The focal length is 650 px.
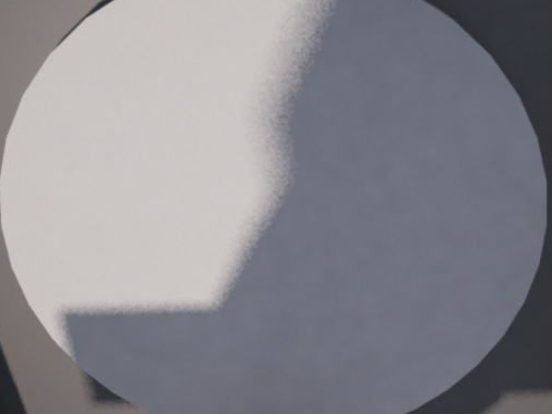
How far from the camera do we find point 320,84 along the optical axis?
0.093 m

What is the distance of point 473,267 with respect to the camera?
10.6cm

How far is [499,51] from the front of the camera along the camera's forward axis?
94 mm

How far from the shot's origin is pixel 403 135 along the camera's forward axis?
0.316ft

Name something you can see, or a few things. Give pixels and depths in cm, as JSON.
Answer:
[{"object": "coaster", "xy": [273, 199], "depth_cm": 10.2}]

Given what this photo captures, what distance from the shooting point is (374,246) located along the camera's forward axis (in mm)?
105

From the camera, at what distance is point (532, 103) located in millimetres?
97
